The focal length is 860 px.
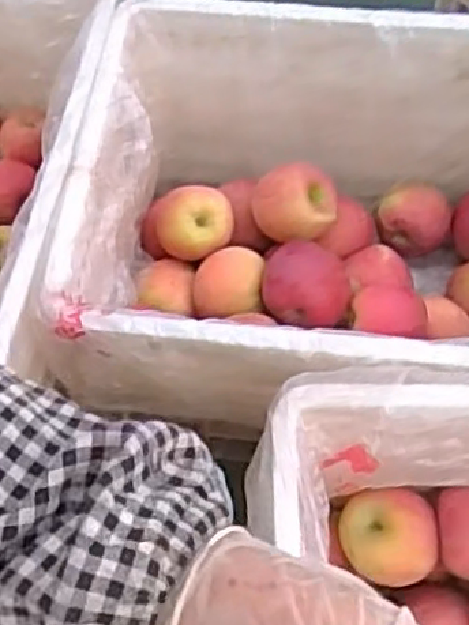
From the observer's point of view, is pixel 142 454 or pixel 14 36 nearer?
pixel 142 454

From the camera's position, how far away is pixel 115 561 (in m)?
0.263

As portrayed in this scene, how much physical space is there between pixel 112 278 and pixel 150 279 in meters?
0.122

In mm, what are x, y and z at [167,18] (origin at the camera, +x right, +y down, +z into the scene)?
(-63, -277, 790)

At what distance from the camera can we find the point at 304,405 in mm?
598

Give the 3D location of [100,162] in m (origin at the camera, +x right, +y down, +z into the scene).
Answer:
(-0.112, -0.125, 0.704)

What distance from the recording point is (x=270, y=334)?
62.4 centimetres

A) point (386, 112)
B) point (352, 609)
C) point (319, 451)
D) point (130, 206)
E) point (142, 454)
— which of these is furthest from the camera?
point (386, 112)

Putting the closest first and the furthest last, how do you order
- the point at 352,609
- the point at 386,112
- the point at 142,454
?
the point at 352,609, the point at 142,454, the point at 386,112

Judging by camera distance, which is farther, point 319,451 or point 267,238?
point 267,238

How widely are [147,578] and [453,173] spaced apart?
2.444ft

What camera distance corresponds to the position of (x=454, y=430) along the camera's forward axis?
0.590 m

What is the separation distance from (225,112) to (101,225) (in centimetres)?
25.1

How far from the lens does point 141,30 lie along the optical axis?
0.801 meters

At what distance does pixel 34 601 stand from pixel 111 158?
51.0 centimetres

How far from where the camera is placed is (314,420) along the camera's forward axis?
0.600 metres

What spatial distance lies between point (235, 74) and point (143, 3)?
0.117 metres

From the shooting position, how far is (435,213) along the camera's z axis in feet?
2.995

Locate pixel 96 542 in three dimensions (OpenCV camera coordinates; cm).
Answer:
(-4.2, 6.9, 26.3)

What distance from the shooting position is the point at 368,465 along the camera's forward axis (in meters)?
0.609

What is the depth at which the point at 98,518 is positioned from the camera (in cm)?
26.7

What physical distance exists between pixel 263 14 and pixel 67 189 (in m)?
0.254

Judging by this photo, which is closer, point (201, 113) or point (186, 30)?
point (186, 30)
